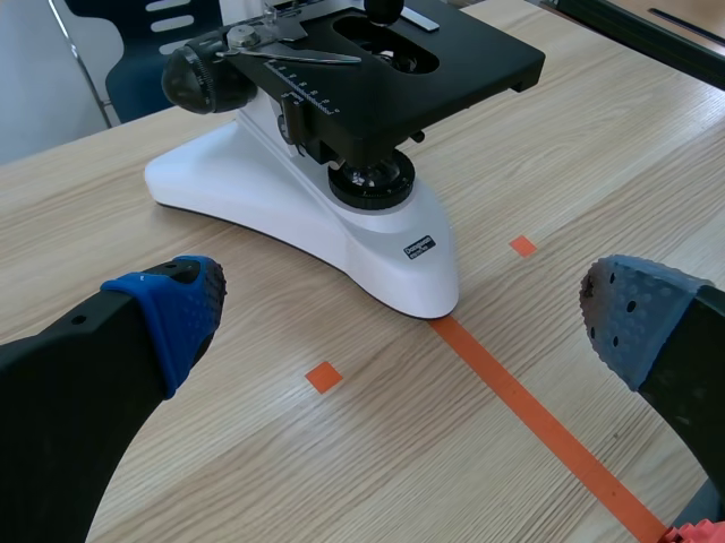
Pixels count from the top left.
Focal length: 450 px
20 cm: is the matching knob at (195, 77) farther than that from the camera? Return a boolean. True
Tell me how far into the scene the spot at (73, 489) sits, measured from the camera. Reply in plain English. Maybe 7.0 cm.
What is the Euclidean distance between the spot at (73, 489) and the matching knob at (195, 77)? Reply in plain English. My estimate is 27.3 cm.
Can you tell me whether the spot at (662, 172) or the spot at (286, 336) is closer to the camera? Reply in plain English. The spot at (286, 336) sits closer.
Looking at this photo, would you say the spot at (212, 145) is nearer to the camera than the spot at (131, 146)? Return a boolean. True
